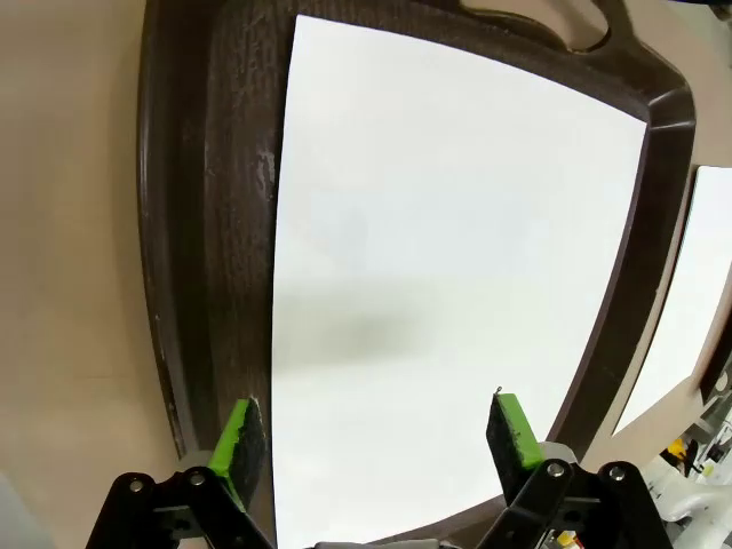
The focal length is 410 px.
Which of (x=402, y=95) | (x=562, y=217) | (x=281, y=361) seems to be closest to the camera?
(x=402, y=95)

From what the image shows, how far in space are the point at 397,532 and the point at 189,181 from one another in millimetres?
267

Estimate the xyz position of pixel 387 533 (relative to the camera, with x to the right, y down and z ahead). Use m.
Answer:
(0.015, 0.180, 0.256)

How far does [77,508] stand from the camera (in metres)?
0.158

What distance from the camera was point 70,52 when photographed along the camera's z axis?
9.5cm

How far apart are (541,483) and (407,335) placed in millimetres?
102

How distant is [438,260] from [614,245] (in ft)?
0.452

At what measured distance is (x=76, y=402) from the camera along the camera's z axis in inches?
5.57

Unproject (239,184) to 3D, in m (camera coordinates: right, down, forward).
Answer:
(-0.041, -0.031, 0.129)

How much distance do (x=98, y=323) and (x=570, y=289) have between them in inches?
9.45

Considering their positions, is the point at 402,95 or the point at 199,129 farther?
the point at 402,95

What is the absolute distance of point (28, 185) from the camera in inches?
4.16

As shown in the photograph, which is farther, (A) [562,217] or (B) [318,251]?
(A) [562,217]

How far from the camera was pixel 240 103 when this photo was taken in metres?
0.118

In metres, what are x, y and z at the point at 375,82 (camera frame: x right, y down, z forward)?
(0.004, -0.068, 0.132)

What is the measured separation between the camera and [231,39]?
0.354 ft

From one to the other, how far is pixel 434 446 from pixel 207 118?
0.207m

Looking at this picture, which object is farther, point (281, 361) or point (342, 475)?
point (342, 475)

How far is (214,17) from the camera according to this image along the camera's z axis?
0.101 metres

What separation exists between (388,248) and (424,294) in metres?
0.030

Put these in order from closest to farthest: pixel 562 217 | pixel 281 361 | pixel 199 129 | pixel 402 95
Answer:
1. pixel 199 129
2. pixel 402 95
3. pixel 281 361
4. pixel 562 217

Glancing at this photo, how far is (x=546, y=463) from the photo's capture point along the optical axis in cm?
9.5

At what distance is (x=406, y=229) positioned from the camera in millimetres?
161
